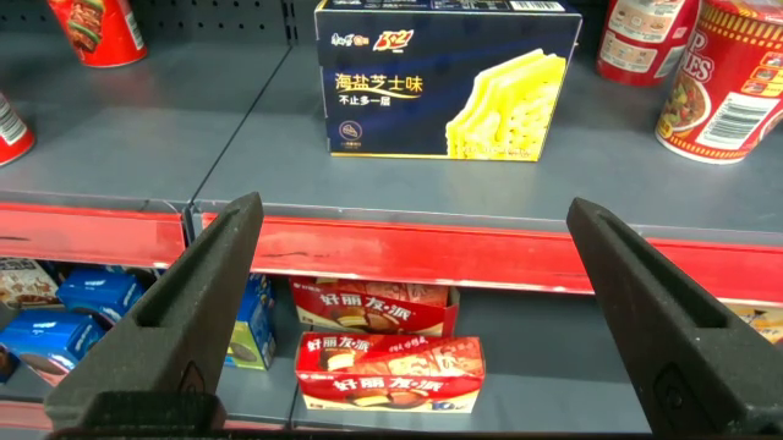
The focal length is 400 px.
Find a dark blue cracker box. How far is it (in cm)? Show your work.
Pixel: (447, 80)
Opposite edges: (322, 81), (563, 81)
Apparent size = 563 − 322 = 241 px
Actual size ≈ 16.8 cm
Distance from the camera = focal length × actual size / apparent size = 400 × 16.8 / 241 = 27.9 cm
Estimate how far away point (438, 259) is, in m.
0.272
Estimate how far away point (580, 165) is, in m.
0.315
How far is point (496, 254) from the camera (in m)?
0.267
